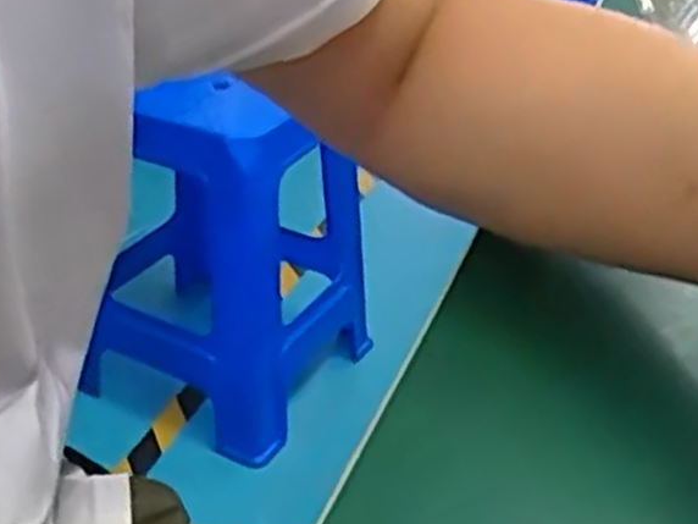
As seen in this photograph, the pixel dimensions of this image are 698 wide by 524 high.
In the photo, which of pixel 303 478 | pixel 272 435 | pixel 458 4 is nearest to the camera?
pixel 458 4

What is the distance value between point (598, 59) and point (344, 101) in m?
0.109

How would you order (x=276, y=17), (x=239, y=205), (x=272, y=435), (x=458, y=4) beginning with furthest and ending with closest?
1. (x=272, y=435)
2. (x=239, y=205)
3. (x=458, y=4)
4. (x=276, y=17)

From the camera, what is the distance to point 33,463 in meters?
0.347

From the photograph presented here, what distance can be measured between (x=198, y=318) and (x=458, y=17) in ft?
3.209

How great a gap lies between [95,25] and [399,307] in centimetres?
140.6

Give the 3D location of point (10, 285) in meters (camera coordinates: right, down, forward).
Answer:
(-0.116, 0.008, 0.323)

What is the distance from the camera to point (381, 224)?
1733 mm

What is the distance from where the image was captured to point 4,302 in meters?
0.323

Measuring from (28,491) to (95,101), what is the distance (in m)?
0.142

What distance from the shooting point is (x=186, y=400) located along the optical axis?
1497mm

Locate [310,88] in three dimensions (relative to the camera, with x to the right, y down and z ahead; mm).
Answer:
(-17, -75, 418)

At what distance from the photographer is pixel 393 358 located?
1.662 metres

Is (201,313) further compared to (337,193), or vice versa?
(337,193)

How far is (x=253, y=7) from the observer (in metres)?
0.340

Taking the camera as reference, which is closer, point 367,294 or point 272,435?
point 272,435

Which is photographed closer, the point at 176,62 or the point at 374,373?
the point at 176,62

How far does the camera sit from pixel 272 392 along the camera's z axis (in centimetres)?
138.6

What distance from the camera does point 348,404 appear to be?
163.4 cm

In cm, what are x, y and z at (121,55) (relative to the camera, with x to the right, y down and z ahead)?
(-7.6, -6.8, 31.8)

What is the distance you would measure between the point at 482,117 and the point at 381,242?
1.351 m

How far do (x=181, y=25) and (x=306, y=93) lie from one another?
0.309 feet

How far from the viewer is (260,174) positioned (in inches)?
48.28
